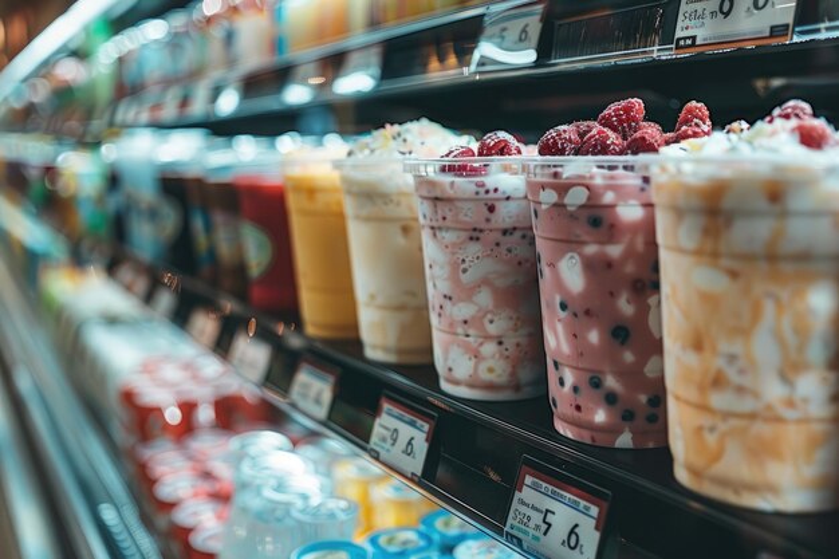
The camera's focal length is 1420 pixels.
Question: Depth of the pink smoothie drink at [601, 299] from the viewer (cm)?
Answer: about 61.5 centimeters

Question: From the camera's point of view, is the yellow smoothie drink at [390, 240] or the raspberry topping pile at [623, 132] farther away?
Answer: the yellow smoothie drink

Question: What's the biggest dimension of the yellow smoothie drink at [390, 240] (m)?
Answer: about 0.131 meters

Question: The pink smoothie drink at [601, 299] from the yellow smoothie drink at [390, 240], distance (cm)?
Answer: about 18.8 centimeters

